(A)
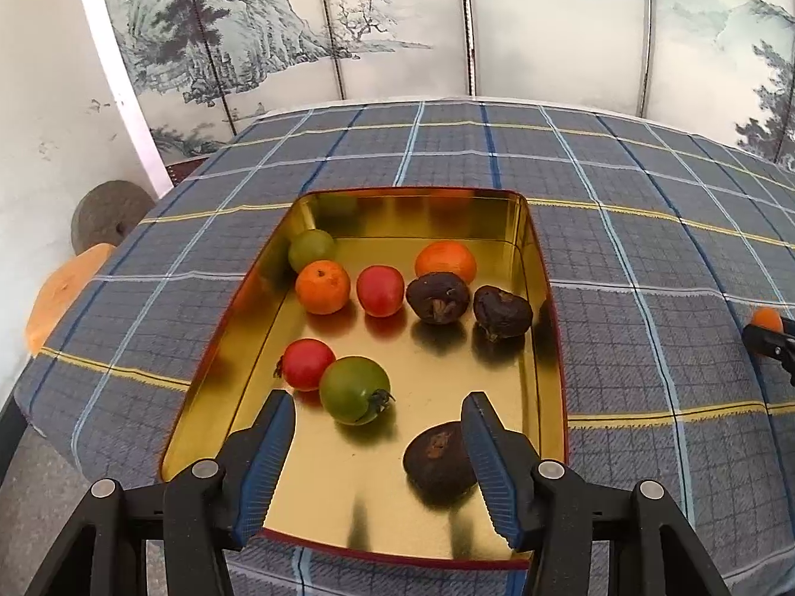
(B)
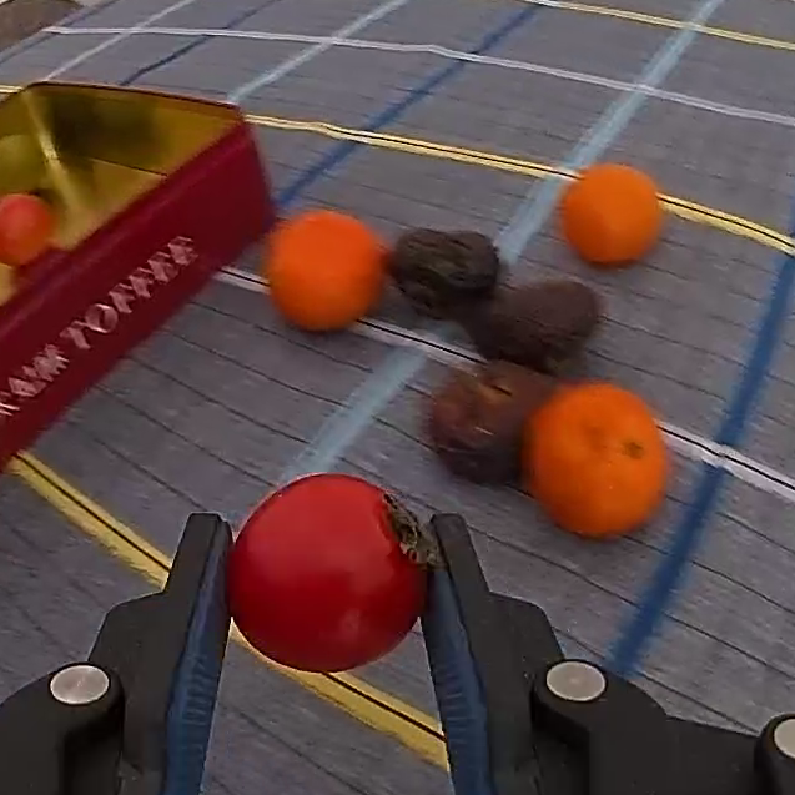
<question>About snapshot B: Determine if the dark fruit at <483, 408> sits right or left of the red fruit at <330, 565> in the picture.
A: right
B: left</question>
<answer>A: right</answer>
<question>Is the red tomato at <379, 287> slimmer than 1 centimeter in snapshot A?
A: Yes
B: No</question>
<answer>B: No</answer>
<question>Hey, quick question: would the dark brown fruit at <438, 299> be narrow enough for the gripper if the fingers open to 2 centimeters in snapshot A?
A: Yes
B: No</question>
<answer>B: No</answer>
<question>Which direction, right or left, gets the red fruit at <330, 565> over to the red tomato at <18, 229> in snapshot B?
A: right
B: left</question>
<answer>B: left</answer>
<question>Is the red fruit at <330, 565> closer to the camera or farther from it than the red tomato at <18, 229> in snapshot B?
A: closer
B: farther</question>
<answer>A: closer</answer>
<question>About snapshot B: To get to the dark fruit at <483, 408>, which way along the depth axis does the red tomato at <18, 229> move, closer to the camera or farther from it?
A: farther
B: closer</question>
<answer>B: closer</answer>
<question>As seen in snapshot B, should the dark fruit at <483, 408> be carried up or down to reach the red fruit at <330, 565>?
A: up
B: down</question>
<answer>B: down</answer>
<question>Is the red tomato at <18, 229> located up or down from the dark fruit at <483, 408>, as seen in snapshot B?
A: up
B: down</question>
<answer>A: up</answer>
